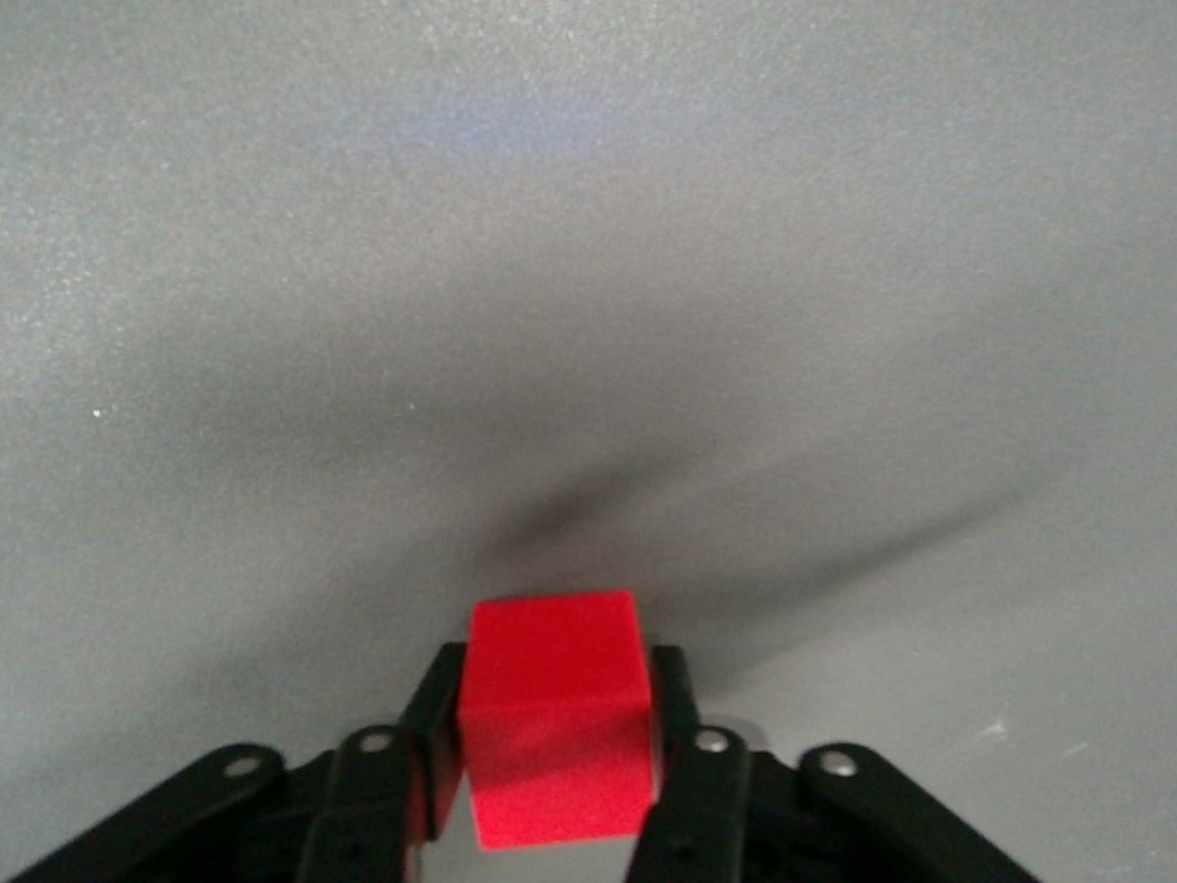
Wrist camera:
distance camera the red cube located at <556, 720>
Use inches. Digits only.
5.1

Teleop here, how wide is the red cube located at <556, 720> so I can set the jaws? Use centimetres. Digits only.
3.6

